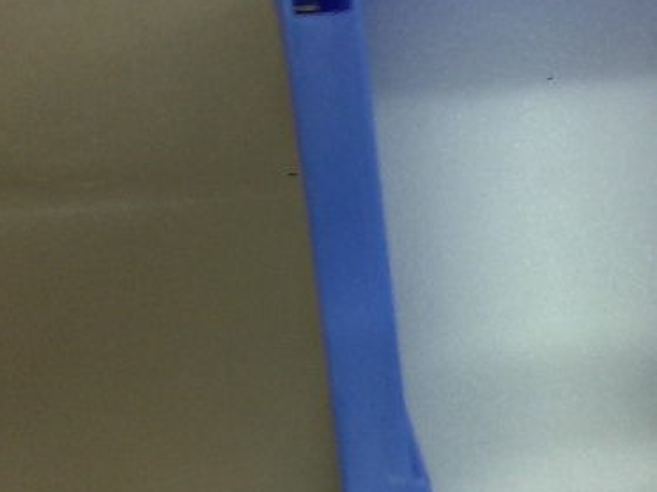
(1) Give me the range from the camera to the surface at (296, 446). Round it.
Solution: 0.28 m
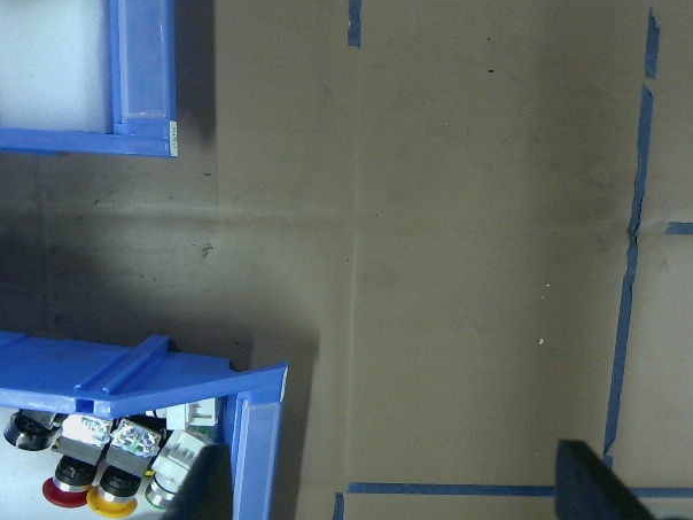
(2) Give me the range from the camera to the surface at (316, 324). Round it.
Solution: 0.45 m
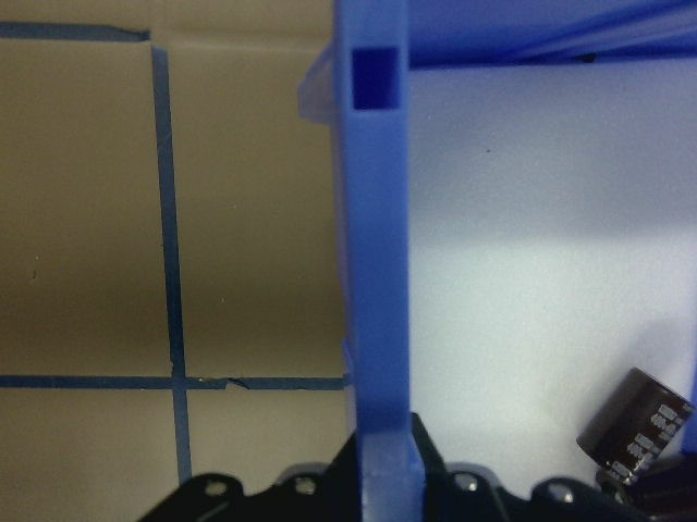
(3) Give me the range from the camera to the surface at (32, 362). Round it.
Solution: 0.37 m
